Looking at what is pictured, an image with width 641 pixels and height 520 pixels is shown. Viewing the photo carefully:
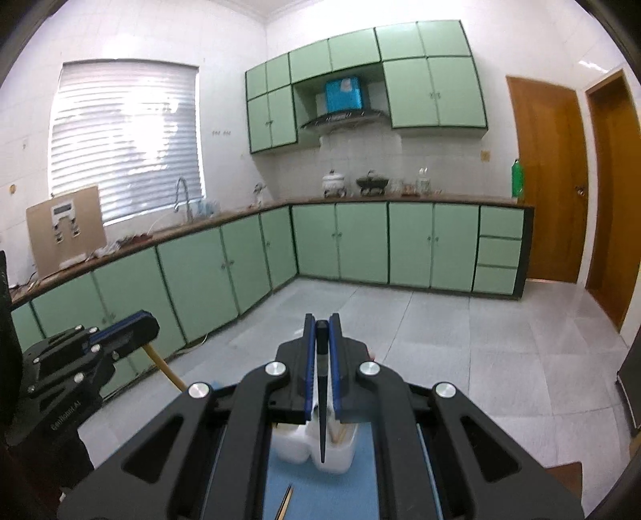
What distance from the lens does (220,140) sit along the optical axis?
2032 mm

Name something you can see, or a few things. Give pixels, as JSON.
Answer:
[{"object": "blue mat", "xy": [360, 484]}, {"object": "black chopstick", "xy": [321, 408]}]

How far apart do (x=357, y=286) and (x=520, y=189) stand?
1.653 meters

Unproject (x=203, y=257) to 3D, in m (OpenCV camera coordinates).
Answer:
(-0.765, -0.035, 1.460)

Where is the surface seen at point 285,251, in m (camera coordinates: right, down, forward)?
(-0.333, -0.102, 2.268)

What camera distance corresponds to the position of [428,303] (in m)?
1.751

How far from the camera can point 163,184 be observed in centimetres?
161.9

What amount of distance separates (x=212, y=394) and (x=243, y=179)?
2595 mm

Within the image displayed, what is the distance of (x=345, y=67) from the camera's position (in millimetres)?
1610

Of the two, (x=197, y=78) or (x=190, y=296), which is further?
(x=197, y=78)

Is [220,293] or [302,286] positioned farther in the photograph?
[302,286]

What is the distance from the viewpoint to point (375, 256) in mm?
2018

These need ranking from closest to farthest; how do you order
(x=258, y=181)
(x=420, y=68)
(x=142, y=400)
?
(x=142, y=400) → (x=420, y=68) → (x=258, y=181)

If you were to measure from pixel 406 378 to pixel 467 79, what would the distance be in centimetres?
206.5

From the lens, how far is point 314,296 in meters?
2.074

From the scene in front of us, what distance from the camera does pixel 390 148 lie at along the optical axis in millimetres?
2108

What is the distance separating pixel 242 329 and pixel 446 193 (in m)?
2.061

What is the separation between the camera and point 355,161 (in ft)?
7.613
